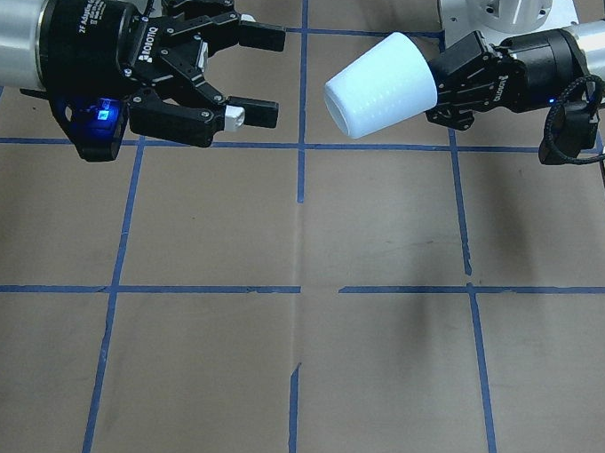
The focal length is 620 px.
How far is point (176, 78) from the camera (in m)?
0.461
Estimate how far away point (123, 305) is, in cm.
82.8
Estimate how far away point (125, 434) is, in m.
0.749
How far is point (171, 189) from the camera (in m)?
0.919
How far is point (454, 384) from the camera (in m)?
0.798
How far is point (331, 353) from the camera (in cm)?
80.8
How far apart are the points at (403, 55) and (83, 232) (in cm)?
56.8
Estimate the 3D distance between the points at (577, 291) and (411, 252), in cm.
23.8
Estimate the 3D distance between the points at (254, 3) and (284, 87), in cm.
20.4
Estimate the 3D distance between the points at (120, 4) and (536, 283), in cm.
65.2
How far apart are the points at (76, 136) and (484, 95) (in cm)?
37.7
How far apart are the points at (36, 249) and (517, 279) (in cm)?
67.5
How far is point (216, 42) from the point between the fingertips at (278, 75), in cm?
6.3
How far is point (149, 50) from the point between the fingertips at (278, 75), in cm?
10.0
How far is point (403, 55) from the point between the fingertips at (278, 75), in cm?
11.8
